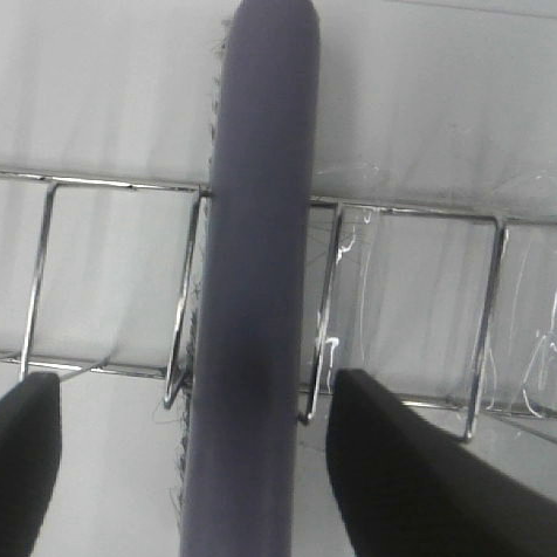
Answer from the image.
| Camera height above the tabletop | 25 cm |
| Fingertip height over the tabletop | 13 cm |
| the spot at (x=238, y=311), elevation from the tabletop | 10 cm |
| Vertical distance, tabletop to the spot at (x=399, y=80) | 0 cm |
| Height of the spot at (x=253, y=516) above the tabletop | 10 cm |
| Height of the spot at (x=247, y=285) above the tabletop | 10 cm |
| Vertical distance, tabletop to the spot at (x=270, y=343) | 10 cm |
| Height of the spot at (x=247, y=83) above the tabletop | 9 cm |
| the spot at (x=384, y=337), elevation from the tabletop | 0 cm |
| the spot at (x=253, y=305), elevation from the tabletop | 10 cm |
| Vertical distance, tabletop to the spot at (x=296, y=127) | 9 cm |
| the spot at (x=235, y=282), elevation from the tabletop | 10 cm |
